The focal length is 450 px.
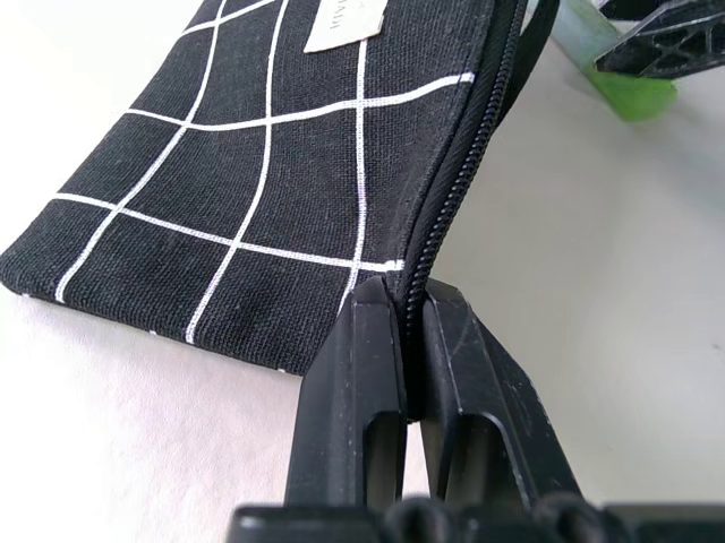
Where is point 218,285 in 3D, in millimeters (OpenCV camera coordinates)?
(-41, 4, 126)

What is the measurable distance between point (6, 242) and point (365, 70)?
4.89 inches

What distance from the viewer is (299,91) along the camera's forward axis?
0.15 meters

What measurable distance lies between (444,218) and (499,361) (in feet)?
0.09

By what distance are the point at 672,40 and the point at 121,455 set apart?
9.23 inches

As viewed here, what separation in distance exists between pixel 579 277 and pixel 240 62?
142mm

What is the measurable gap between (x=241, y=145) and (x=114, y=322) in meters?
0.07

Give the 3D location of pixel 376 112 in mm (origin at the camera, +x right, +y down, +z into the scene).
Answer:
(4, -46, 128)

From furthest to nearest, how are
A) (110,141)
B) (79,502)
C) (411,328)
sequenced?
(110,141), (79,502), (411,328)

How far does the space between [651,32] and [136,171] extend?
19.5cm

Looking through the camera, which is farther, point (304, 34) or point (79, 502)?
point (304, 34)

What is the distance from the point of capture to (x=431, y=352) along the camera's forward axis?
7.1cm

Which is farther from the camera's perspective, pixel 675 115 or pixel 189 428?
pixel 675 115

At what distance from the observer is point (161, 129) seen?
0.510ft

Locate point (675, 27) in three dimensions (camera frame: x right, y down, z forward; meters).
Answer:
(0.114, -0.090, 0.161)

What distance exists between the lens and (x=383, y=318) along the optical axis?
7.5cm

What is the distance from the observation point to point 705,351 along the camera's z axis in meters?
0.14

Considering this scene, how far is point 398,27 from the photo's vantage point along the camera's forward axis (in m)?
0.13

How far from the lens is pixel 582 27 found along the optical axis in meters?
0.20

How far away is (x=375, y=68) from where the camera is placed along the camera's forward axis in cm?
13.0

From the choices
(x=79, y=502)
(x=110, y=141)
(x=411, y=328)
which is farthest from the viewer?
(x=110, y=141)

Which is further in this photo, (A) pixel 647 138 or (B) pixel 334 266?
(A) pixel 647 138

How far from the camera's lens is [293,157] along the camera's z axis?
14.1 cm
